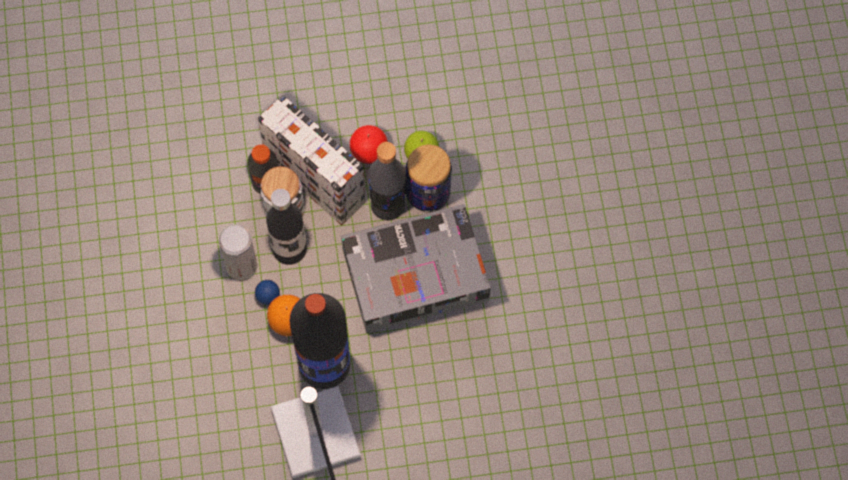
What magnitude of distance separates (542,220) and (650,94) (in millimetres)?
310

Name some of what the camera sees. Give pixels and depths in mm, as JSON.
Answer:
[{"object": "bottle", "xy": [387, 184], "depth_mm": 2907}, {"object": "box", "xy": [314, 159], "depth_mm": 2907}]

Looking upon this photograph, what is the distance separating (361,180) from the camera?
2.952 meters

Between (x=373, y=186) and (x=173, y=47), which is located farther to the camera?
(x=173, y=47)

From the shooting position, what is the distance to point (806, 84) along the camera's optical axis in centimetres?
314.6

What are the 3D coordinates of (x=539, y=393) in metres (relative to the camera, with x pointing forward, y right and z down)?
(2.941, 0.191, 0.254)

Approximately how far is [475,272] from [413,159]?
0.214 meters

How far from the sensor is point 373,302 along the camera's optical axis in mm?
2925

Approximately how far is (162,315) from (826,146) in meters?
1.184

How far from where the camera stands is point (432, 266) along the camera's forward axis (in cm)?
294.9

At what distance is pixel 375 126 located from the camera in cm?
305.9

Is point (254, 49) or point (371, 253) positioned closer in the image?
point (371, 253)

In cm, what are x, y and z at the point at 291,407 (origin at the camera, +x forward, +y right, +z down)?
(291.3, -21.7, 27.5)

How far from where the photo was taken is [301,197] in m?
2.977

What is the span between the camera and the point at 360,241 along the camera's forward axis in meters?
2.963

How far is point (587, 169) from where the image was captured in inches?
121.42

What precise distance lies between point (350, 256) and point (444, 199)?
0.648ft
